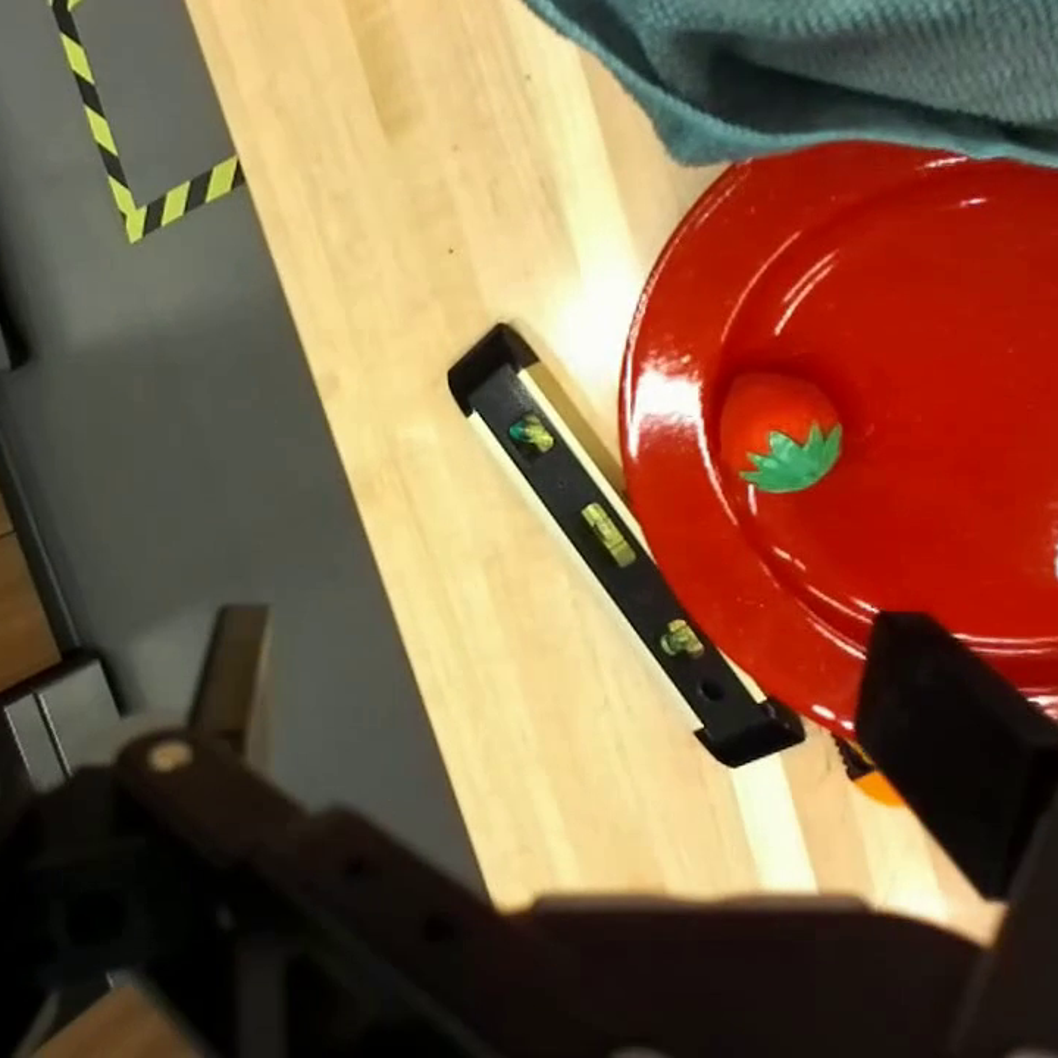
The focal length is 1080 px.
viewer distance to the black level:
0.48 m
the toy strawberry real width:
0.04 m
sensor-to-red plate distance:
0.38 m
